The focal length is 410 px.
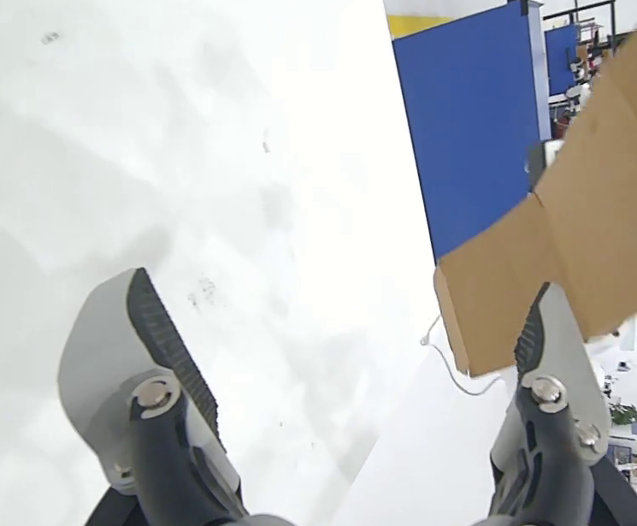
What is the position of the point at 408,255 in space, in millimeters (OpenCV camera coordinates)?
(128, -11, 574)

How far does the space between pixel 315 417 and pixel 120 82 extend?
0.31 m

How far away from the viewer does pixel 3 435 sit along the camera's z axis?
0.21 metres

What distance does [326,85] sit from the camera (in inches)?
17.02

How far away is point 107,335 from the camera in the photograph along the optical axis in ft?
0.32

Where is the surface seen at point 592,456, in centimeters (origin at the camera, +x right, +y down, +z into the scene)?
(5.6, 4.0, 7.4)

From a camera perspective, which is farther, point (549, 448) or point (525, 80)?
point (525, 80)

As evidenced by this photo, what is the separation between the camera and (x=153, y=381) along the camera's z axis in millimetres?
90

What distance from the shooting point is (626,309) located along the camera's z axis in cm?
14.6

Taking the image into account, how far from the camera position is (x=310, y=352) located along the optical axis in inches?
15.62

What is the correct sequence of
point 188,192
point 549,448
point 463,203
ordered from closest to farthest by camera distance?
point 549,448
point 188,192
point 463,203

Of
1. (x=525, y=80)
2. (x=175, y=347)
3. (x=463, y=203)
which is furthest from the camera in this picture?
(x=463, y=203)

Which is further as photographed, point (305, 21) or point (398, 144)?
point (398, 144)

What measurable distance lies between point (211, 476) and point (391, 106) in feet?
1.76

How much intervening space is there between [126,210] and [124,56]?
0.308 feet

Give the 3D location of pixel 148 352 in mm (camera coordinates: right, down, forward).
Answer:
(-37, 20, 95)

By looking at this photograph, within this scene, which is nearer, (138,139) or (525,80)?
(138,139)

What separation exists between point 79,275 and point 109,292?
6.26 inches

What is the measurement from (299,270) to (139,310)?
289 millimetres

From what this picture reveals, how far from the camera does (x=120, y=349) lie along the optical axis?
0.310 feet

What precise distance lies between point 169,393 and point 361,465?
43.3 centimetres

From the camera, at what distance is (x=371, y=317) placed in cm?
48.9

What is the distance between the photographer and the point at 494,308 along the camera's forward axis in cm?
22.8
